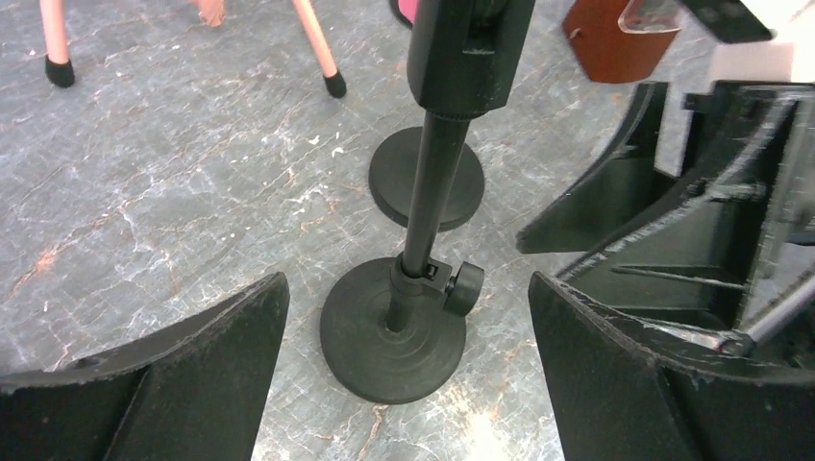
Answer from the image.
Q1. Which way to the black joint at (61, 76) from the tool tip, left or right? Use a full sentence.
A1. With the gripper as reference, the black joint at (61, 76) sits to the left.

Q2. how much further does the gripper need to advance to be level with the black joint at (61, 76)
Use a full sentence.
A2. Looking down the gripper's axis, the fingertips are behind the black joint at (61, 76) by 10 in.

